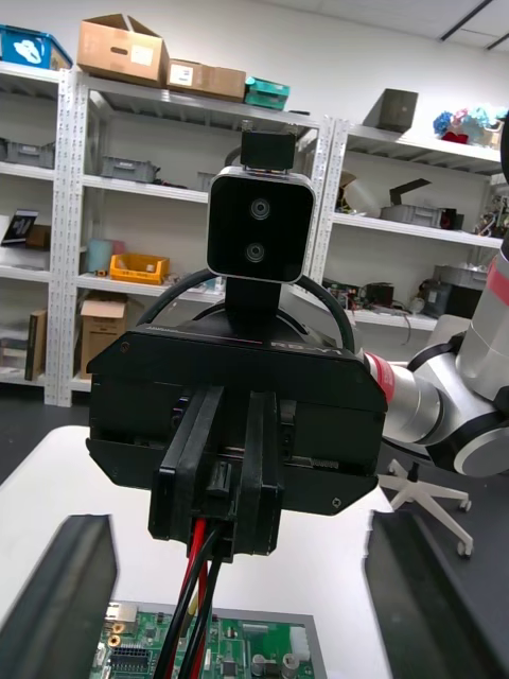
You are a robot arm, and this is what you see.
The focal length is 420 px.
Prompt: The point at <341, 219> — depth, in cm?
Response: 237.6 cm.

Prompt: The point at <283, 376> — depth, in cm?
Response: 15.5 cm.

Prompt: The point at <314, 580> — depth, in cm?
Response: 61.5 cm.

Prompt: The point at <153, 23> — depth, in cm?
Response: 235.0 cm.

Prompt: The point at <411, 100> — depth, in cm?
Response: 210.0 cm.

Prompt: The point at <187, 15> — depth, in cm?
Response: 235.8 cm.

